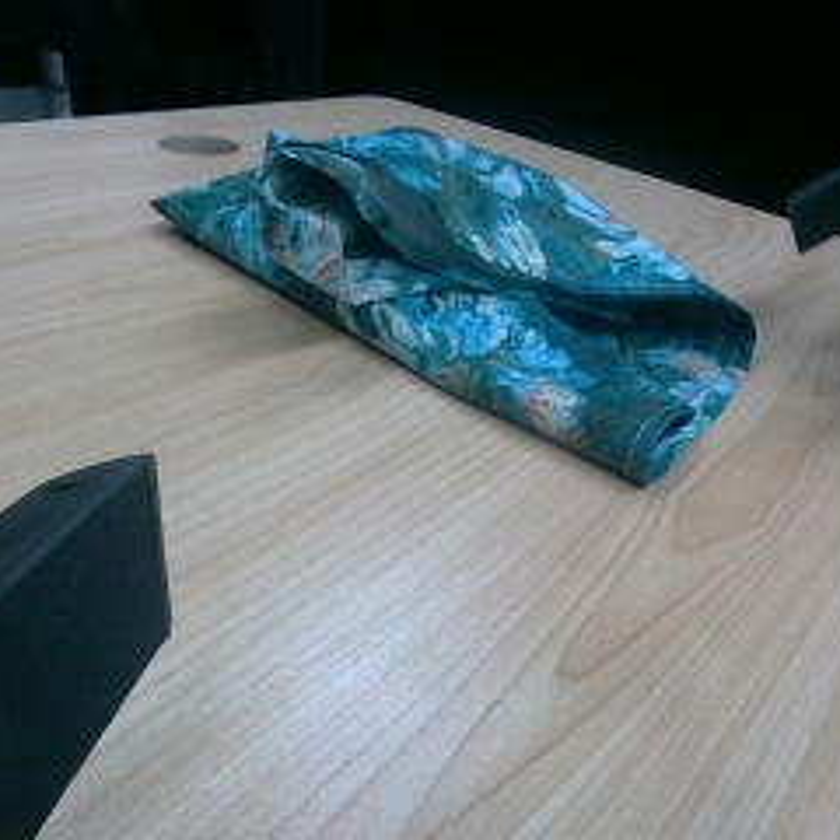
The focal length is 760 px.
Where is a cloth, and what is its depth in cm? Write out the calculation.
Pixel: (484, 278)
Opposite edges: (266, 147), (719, 413)
Apparent size = sqrt((719 - 266)**2 + (413 - 147)**2) = 525 px
Physical size ~ 17.9 cm
Distance from the camera = focal length * physical size / apparent size = 760 * 17.9 / 525 = 25.9 cm
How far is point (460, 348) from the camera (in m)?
0.257
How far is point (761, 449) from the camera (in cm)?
25.2
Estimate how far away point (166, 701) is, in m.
0.147
